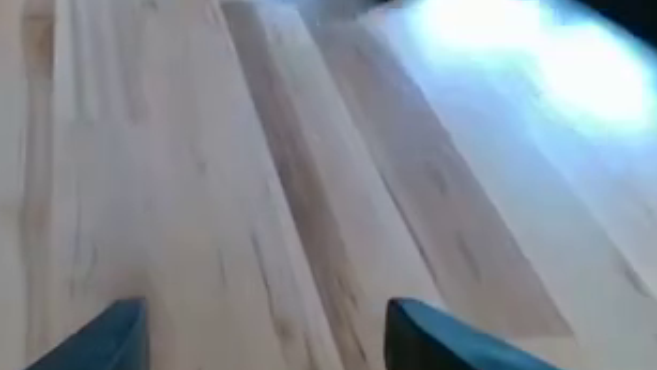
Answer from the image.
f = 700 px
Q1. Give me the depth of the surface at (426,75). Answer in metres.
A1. about 0.371m

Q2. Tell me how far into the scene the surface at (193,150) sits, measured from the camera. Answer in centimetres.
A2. about 27.7cm

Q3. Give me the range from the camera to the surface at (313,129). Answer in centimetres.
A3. about 30.9cm

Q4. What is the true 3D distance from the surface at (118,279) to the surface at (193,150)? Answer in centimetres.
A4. about 7.5cm

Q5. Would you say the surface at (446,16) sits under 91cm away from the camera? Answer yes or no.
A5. yes

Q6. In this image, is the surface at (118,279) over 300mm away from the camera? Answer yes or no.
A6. no

